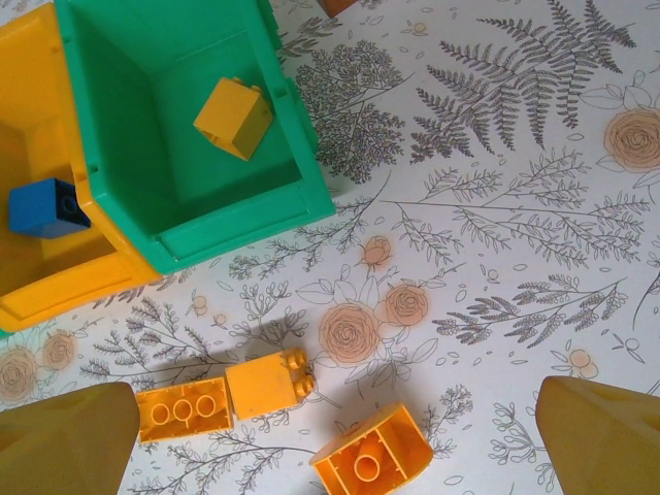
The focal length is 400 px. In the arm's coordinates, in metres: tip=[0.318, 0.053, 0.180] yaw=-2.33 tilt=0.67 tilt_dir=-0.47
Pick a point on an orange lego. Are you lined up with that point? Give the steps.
Orange lego: at (269, 384)
Where the gripper would land, going straight down: (393, 353)
Offset right in the image ≈ -0.068 m
Offset up in the image ≈ -0.015 m
Image right, in the arm's axes = (cos(yaw), sin(yaw)) = (cos(-2.33), sin(-2.33)) = (-0.688, -0.725)
Image up, in the arm's axes = (-sin(yaw), cos(yaw)) = (0.725, -0.688)
Move = offset right × image right + offset up × image up = -0.068 × (-0.688, -0.725) + (-0.015) × (0.725, -0.688) = (0.036, 0.060) m
New position = tip + move = (0.318, 0.053) + (0.036, 0.060) = (0.354, 0.113) m
Length of the move = √(0.036² + 0.060²) = 0.070 m
Lined up (within 0.02 m)? 0.070 ≥ 0.02, so no
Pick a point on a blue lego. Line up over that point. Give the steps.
Blue lego: at (44, 210)
Where the gripper would land, going straight down: (393, 353)
Offset right in the image ≈ -0.234 m
Offset up in the image ≈ 0.099 m
Image right, in the arm's axes = (cos(yaw), sin(yaw)) = (cos(-2.33), sin(-2.33)) = (-0.688, -0.725)
Image up, in the arm's axes = (-sin(yaw), cos(yaw)) = (0.725, -0.688)
Move = offset right × image right + offset up × image up = -0.234 × (-0.688, -0.725) + 0.099 × (0.725, -0.688) = (0.233, 0.102) m
New position = tip + move = (0.318, 0.053) + (0.233, 0.102) = (0.551, 0.155) m
Length of the move = √(0.233² + 0.102²) = 0.254 m
Lined up before moving (within 0.02 m)? 0.254 ≥ 0.02, so no
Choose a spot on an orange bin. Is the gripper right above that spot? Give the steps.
Orange bin: at (48, 149)
Where the gripper would land, going straight down: (393, 353)
Offset right in the image ≈ -0.267 m
Offset up in the image ≈ 0.163 m
Image right, in the arm's axes = (cos(yaw), sin(yaw)) = (cos(-2.33), sin(-2.33)) = (-0.688, -0.725)
Image up, in the arm's axes = (-sin(yaw), cos(yaw)) = (0.725, -0.688)
Move = offset right × image right + offset up × image up = -0.267 × (-0.688, -0.725) + 0.163 × (0.725, -0.688) = (0.302, 0.081) m
New position = tip + move = (0.318, 0.053) + (0.302, 0.081) = (0.620, 0.134) m
Length of the move = √(0.302² + 0.081²) = 0.313 m
Lined up (within 0.02 m)? 0.313 ≥ 0.02, so no
